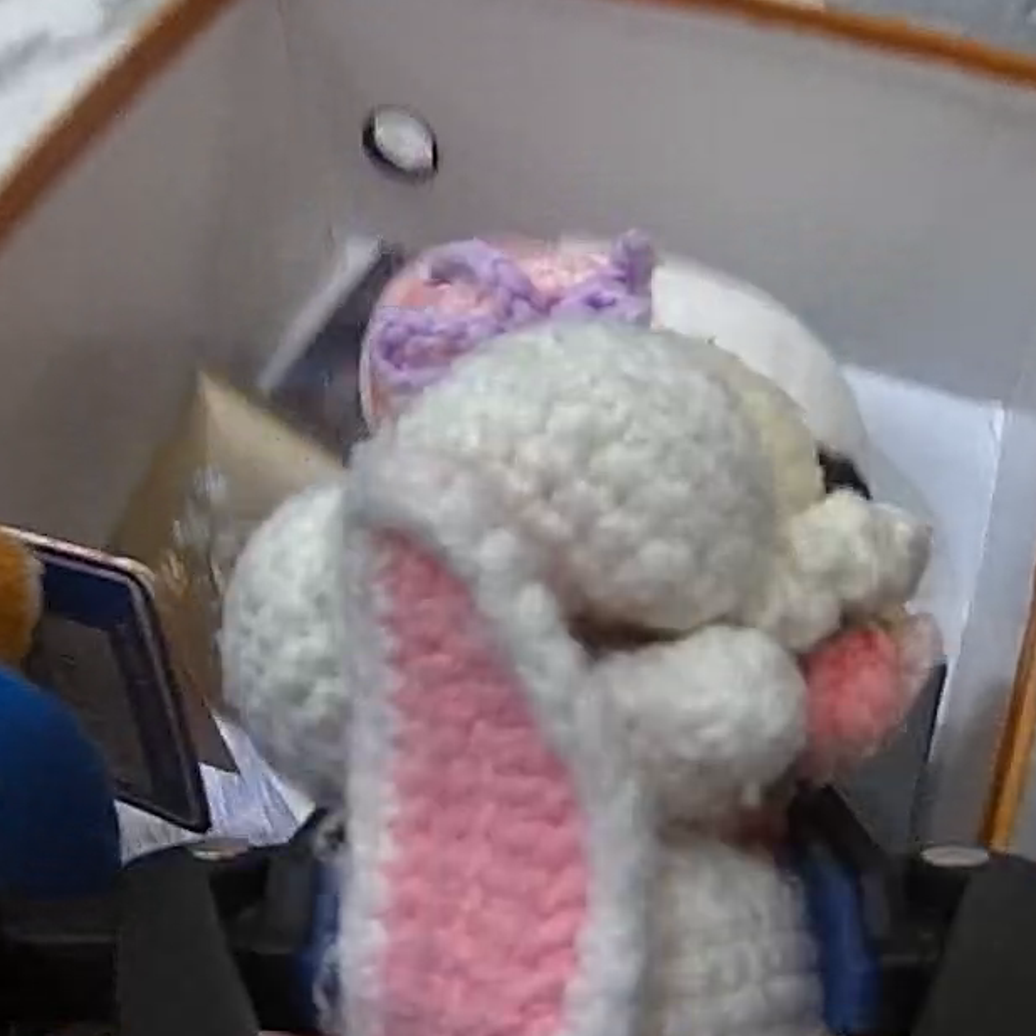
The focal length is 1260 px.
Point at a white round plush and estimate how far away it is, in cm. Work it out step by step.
Position in the image: (615, 445)
Endpoints: (498, 343), (753, 600)
Span in the image = √((753 - 498)² + (600 - 343)²) = 362 px
Actual span ≈ 2.9 cm
Depth = focal length × actual span / span in the image = 1260 × 2.9 / 362 = 10.1 cm
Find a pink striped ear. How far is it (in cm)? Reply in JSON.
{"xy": [494, 892], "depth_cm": 8.7}
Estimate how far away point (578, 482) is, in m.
0.094
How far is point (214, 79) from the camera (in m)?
0.289
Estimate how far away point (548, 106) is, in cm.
30.5
